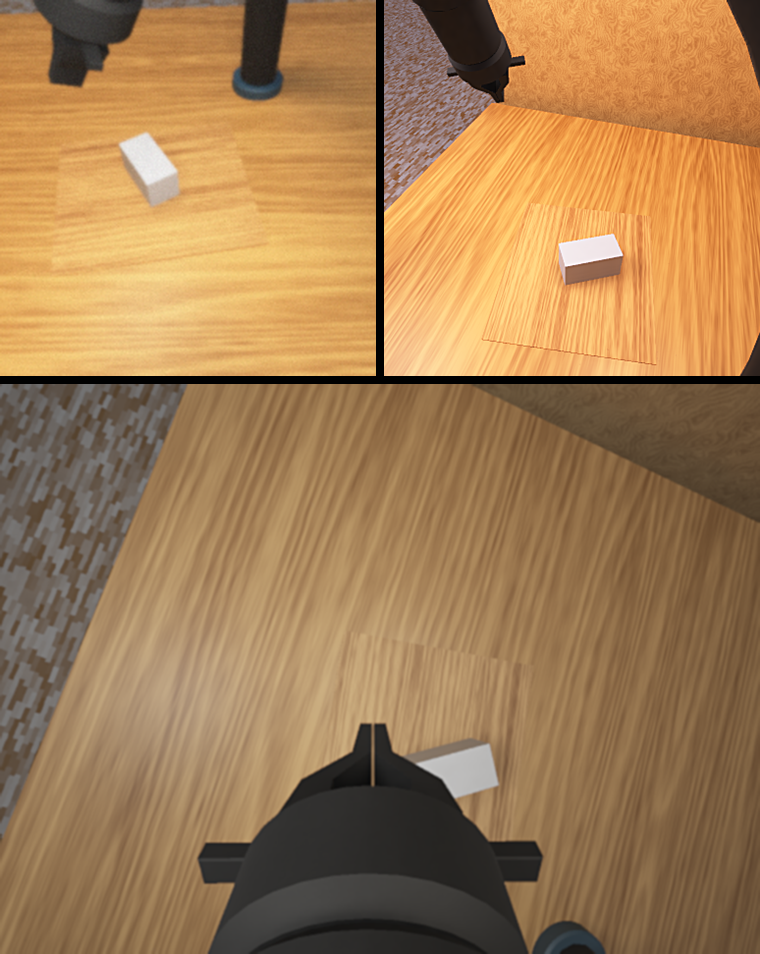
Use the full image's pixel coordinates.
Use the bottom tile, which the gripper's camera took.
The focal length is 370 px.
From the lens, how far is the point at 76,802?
1.208 feet

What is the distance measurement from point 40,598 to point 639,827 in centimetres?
137.3

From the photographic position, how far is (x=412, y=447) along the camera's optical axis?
0.45 metres

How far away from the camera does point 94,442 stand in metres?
1.01

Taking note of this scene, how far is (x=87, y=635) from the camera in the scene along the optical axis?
37.8cm

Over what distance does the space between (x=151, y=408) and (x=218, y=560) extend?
100.1cm

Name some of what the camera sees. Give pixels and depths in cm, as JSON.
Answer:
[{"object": "block", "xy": [460, 766], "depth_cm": 38.9}]

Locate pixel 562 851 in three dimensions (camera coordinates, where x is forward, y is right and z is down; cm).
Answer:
(46.0, 22.8, 22.6)

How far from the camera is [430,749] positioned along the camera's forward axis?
16.96 inches

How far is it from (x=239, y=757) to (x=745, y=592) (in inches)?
28.39

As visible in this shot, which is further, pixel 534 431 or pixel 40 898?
pixel 534 431

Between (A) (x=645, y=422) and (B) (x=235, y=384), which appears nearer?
(B) (x=235, y=384)

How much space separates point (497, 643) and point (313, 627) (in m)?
0.23

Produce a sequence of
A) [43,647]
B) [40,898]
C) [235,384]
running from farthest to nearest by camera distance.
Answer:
[43,647]
[235,384]
[40,898]

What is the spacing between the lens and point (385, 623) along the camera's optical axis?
0.43 m

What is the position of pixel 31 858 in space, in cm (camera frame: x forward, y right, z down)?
(35.9, -33.7, 18.3)

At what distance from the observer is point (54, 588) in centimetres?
97.5

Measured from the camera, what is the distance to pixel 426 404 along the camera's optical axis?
0.46 m
